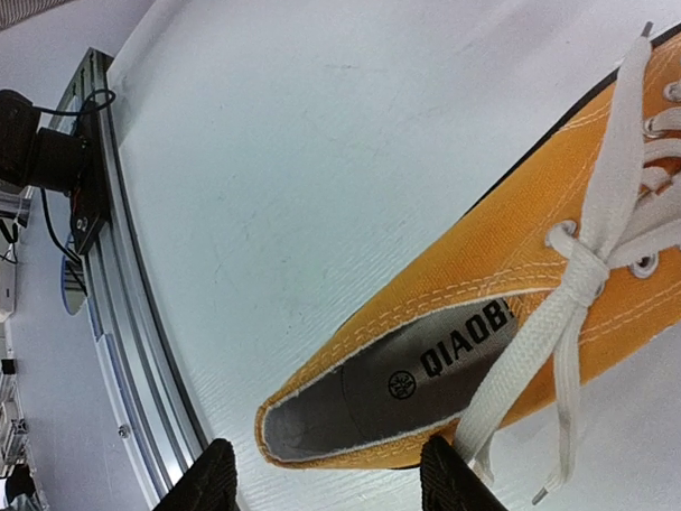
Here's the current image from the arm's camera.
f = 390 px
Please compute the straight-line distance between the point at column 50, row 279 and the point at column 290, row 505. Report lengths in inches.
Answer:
about 16.7 inches
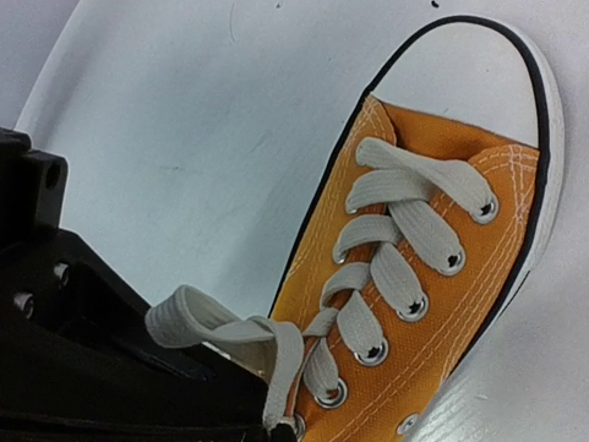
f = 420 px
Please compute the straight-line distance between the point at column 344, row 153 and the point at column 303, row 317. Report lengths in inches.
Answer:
about 2.4 inches
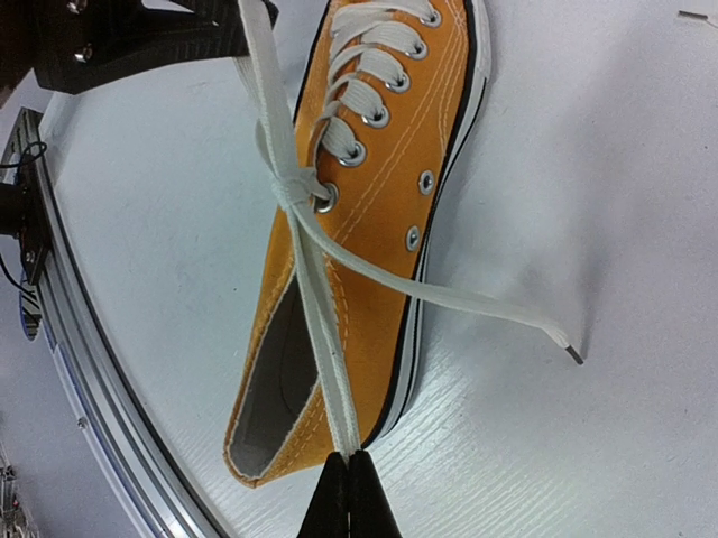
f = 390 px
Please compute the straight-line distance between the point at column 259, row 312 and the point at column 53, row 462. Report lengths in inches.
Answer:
about 17.5 inches
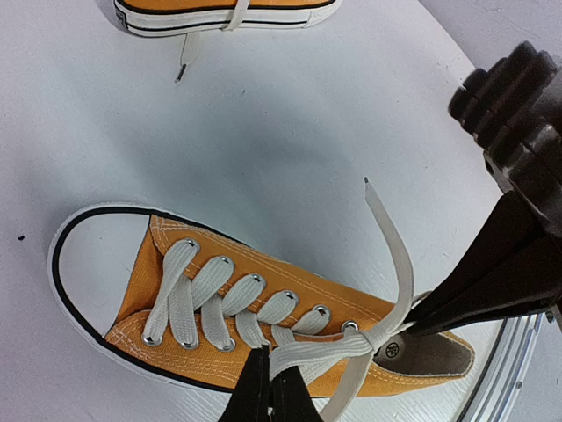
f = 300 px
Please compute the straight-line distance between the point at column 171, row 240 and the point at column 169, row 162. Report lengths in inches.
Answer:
about 2.9 inches
